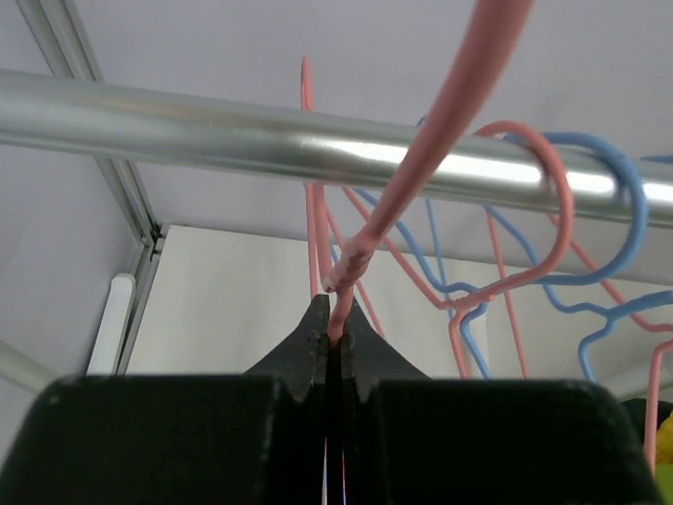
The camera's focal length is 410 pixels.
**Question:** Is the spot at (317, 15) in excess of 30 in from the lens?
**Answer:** no

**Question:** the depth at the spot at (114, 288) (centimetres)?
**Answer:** 60 cm

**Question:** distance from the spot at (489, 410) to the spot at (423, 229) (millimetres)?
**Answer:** 650 mm

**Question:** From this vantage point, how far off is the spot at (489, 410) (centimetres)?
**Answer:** 3 cm

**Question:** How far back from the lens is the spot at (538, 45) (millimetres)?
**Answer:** 390 mm

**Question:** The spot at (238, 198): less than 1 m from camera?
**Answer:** yes

